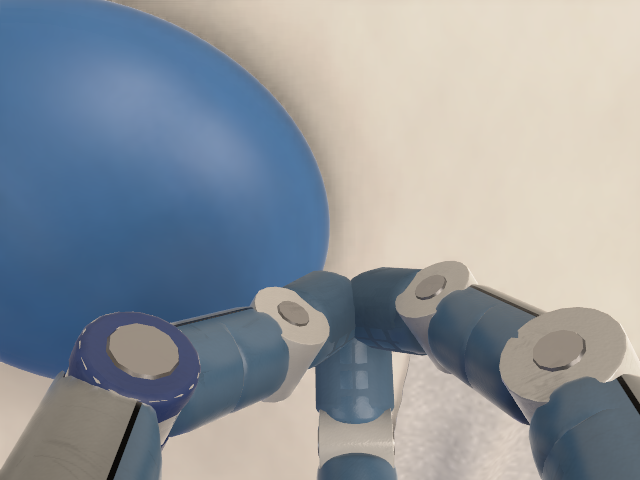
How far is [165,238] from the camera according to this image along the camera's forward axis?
17.8cm

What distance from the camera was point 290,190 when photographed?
193 millimetres

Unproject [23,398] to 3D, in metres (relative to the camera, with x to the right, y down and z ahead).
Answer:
(-0.149, 0.080, 0.284)

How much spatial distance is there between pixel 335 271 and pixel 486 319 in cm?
15.2

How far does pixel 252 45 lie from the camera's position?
0.20m

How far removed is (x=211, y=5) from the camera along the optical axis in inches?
7.64

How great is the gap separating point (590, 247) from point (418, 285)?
5.96 inches

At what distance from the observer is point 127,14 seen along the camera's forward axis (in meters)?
0.17

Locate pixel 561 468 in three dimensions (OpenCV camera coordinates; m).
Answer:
(0.028, 0.027, 0.066)

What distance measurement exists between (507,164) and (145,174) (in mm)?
133

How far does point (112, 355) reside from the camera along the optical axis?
7.7 centimetres

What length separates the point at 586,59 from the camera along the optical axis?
198 mm

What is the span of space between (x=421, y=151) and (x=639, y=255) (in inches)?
4.05

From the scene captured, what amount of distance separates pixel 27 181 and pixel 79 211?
0.02 metres

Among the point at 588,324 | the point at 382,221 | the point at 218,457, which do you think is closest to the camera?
the point at 588,324

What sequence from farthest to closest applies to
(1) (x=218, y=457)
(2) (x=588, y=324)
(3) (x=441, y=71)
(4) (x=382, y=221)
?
(1) (x=218, y=457), (4) (x=382, y=221), (3) (x=441, y=71), (2) (x=588, y=324)

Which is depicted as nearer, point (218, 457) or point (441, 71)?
point (441, 71)

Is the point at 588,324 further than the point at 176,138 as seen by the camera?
No

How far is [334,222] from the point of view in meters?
0.23

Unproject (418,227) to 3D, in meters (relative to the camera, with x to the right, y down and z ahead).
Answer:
(0.040, -0.005, 0.231)

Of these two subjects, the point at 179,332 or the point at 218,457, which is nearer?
the point at 179,332

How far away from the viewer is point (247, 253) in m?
0.19

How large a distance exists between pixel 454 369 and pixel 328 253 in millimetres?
143
